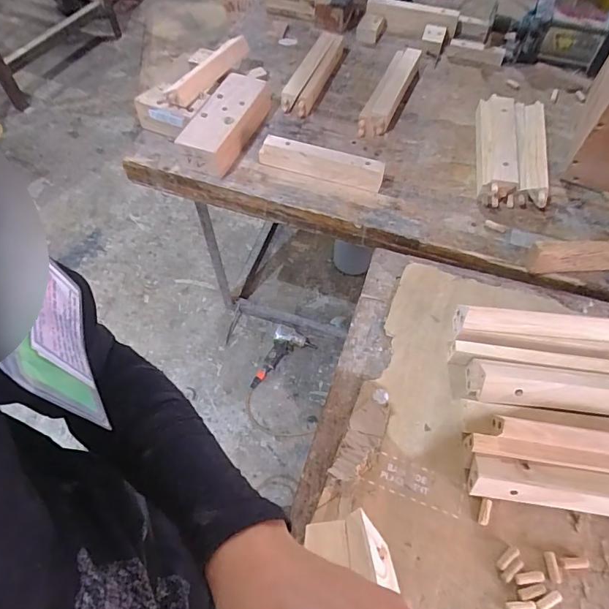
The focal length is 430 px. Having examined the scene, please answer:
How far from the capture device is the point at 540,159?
767 mm

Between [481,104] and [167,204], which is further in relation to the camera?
[167,204]

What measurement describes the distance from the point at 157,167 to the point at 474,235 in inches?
23.19

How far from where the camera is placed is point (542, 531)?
1.590ft

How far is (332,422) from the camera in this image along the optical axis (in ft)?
1.837

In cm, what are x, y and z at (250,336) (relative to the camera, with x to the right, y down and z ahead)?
(-18.7, 11.3, 148.6)

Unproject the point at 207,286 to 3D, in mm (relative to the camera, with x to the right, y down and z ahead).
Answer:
(-361, -63, 1618)

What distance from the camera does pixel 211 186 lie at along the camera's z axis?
0.807 meters

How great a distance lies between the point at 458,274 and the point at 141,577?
0.577 metres

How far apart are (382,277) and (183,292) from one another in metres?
1.110

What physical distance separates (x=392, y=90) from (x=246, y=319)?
90.6 centimetres

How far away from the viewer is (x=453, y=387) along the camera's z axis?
0.581m

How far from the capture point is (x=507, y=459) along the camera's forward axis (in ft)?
1.648

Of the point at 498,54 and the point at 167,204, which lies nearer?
the point at 498,54

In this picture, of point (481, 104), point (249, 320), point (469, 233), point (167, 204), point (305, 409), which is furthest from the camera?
point (167, 204)

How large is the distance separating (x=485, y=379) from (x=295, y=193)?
1.490 feet

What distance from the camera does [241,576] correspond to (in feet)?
0.638

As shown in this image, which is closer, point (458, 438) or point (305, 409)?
point (458, 438)

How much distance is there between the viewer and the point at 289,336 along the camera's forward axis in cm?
146.0

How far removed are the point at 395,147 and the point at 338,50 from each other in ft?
0.979

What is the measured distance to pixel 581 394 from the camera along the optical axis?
53.4cm

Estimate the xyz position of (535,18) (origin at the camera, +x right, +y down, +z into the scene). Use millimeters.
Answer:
(483, -597, 935)

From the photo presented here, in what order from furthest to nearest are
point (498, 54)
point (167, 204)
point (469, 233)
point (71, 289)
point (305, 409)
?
point (167, 204)
point (305, 409)
point (498, 54)
point (469, 233)
point (71, 289)
